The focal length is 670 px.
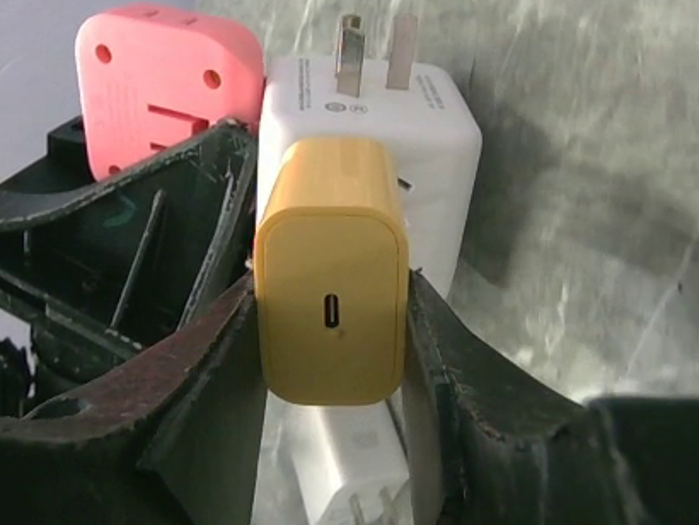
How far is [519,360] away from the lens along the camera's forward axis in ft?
0.632

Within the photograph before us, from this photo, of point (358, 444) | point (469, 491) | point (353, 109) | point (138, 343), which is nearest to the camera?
point (469, 491)

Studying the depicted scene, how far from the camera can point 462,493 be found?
71 millimetres

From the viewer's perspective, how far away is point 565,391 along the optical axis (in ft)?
0.575

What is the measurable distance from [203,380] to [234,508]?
35 millimetres

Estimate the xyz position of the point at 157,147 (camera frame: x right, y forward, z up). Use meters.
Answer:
(-0.060, 0.209, 0.036)

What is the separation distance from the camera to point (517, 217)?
187mm

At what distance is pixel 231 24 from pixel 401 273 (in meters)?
0.106

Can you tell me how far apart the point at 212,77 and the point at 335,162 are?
0.242ft

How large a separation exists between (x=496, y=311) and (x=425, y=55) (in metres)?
0.091

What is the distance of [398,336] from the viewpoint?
126mm

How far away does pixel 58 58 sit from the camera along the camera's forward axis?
2.133ft

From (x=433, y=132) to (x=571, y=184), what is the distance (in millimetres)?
37

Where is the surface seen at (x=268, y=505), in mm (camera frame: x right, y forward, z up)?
(-56, 478, -167)

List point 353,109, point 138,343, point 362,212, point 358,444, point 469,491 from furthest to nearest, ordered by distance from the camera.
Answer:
1. point 358,444
2. point 138,343
3. point 353,109
4. point 362,212
5. point 469,491

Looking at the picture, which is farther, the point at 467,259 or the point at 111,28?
the point at 467,259

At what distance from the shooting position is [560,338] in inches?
6.90

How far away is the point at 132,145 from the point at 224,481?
13.3cm

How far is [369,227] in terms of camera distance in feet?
0.387

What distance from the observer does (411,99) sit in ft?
0.588

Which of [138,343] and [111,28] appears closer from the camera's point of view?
[111,28]

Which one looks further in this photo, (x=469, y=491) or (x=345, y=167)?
(x=345, y=167)

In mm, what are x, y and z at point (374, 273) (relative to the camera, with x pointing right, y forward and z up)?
(4, 121, -2)
